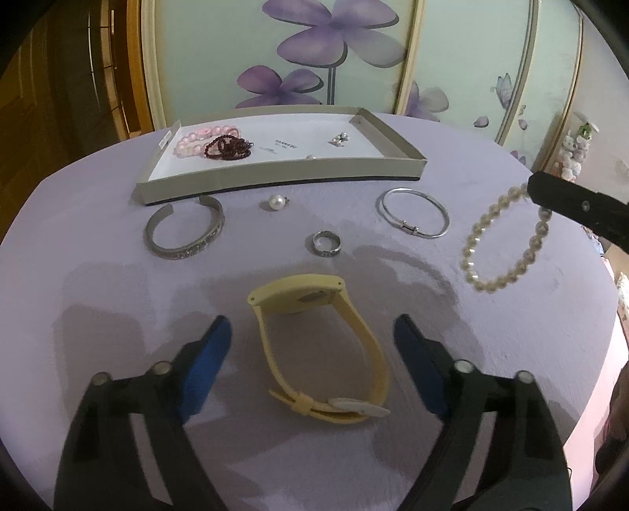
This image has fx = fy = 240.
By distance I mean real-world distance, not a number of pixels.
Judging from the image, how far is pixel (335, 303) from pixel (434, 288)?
8.5 cm
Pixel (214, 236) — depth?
16.9 cm
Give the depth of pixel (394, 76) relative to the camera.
62.7 cm
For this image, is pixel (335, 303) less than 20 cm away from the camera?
yes
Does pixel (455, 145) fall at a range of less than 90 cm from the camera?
yes
